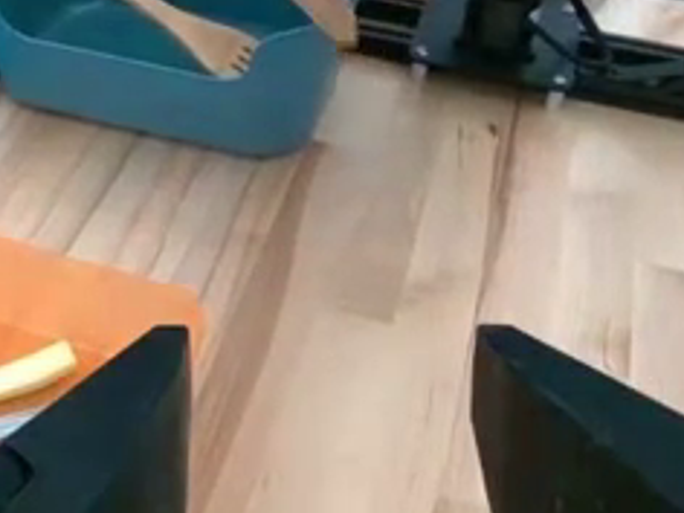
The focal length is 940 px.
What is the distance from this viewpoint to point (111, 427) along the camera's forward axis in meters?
0.08

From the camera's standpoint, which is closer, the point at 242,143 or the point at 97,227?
the point at 97,227

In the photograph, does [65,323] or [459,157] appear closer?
[65,323]

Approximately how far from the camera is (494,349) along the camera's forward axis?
0.338 ft

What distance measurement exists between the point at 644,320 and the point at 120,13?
1.559 feet

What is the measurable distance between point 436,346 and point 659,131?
28.9cm

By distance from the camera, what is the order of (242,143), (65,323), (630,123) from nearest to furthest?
(65,323) < (242,143) < (630,123)

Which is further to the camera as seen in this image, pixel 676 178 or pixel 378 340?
pixel 676 178

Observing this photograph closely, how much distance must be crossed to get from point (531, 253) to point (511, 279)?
3.0 centimetres

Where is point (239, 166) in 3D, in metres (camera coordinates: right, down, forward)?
(-0.074, -0.064, 0.659)

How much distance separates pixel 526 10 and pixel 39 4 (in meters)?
0.38

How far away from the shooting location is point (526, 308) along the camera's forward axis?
59.6 centimetres

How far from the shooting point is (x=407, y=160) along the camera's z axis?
68.0cm

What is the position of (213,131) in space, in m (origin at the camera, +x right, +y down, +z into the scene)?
(-0.091, -0.087, 0.648)

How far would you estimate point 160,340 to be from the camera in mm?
100

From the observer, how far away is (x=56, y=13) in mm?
740

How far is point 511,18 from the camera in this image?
0.72m

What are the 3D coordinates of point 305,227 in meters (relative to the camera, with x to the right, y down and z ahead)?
(-0.026, -0.020, 0.625)

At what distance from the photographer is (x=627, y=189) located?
2.240ft

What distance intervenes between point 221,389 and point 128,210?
0.16 m

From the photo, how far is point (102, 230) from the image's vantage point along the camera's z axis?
1.978 ft

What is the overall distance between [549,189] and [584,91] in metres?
0.12

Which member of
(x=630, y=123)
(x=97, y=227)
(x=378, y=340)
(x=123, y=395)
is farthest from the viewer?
(x=630, y=123)
